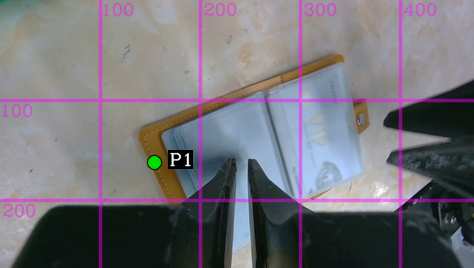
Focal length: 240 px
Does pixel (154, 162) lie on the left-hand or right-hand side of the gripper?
Left
